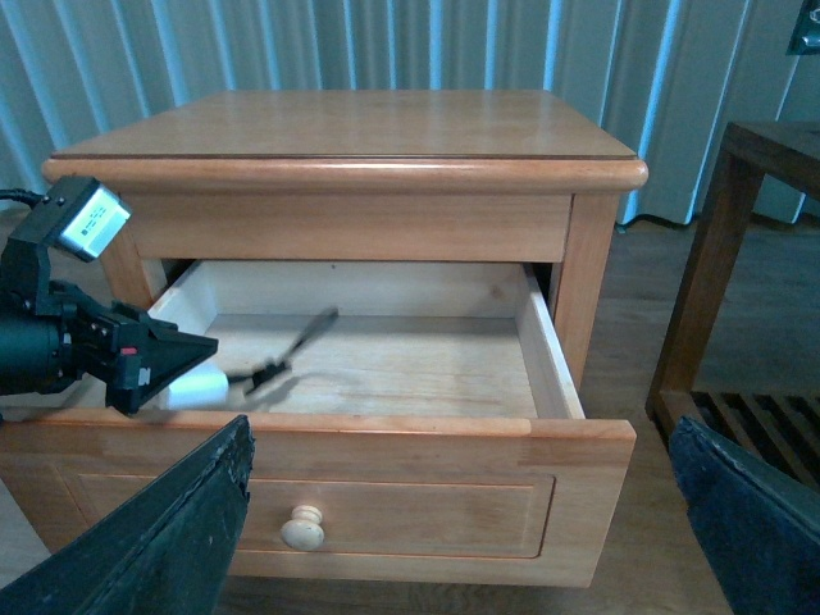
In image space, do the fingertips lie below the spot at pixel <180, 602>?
no
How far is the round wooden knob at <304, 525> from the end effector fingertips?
22.7 centimeters
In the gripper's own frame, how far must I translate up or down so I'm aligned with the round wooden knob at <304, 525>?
down 18.2 centimeters
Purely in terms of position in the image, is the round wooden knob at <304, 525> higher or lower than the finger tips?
lower
